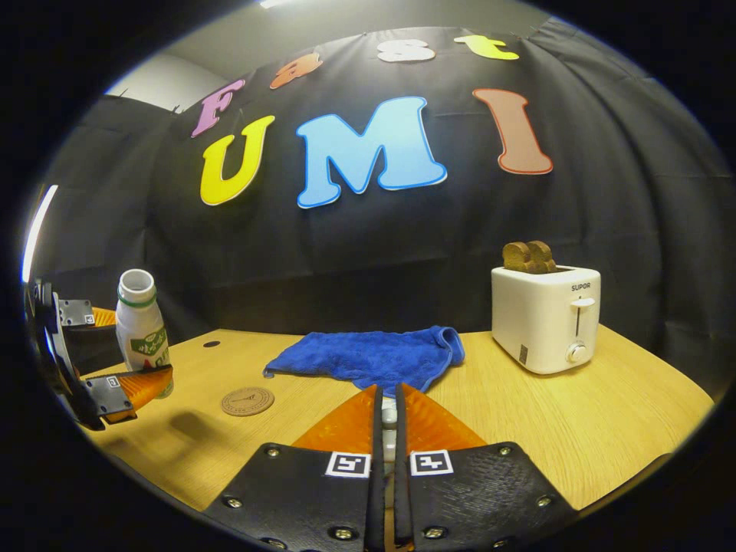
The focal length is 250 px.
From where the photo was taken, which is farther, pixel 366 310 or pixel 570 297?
pixel 366 310

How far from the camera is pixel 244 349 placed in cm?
53.0

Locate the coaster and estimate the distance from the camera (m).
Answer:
(247, 402), 0.282 m

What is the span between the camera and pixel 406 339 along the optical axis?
42.9 centimetres

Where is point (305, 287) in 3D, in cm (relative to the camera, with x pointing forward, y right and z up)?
(57.3, -15.0, -3.0)

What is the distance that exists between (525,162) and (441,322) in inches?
19.11

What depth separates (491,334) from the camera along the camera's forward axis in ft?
1.509

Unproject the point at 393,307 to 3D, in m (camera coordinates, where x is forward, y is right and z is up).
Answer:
(0.531, 0.056, -0.079)

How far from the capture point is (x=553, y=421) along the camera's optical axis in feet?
0.498

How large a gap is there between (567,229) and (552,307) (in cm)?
36.6

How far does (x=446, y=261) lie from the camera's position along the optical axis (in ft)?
1.623

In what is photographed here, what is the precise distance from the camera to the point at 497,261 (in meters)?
0.474

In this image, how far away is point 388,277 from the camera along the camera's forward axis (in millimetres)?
523

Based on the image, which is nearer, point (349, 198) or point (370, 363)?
point (370, 363)

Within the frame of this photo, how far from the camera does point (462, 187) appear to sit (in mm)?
470

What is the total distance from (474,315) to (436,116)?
1.806ft

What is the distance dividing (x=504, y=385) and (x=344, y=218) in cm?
46.8

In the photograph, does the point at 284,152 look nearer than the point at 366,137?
No
